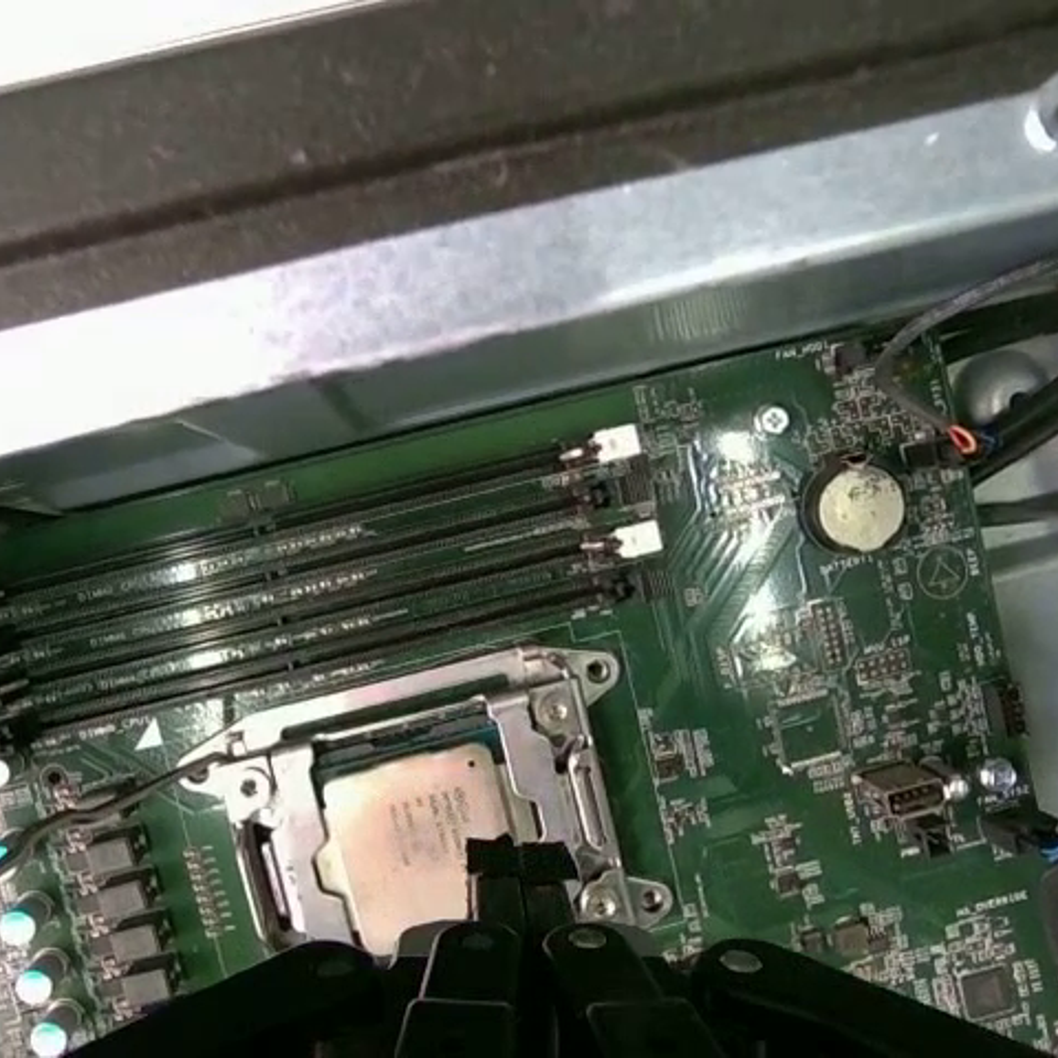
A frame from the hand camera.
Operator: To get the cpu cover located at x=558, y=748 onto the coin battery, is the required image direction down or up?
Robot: up
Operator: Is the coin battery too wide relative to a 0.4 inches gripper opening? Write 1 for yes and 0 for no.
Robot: 1
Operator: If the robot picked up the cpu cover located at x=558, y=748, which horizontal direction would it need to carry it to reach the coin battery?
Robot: right
